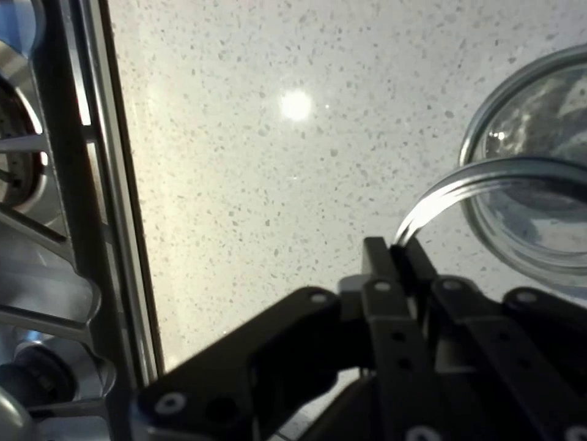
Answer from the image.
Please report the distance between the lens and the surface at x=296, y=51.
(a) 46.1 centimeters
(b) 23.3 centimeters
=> (b)
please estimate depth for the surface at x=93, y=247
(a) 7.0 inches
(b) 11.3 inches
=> (b)
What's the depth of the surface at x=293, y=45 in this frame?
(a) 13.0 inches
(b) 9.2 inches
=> (b)
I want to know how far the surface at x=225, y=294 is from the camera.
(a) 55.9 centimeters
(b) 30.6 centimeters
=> (b)
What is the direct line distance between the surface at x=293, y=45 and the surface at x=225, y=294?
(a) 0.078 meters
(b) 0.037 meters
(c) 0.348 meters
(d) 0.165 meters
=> (d)
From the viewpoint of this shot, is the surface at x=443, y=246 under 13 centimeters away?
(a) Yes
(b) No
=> (b)
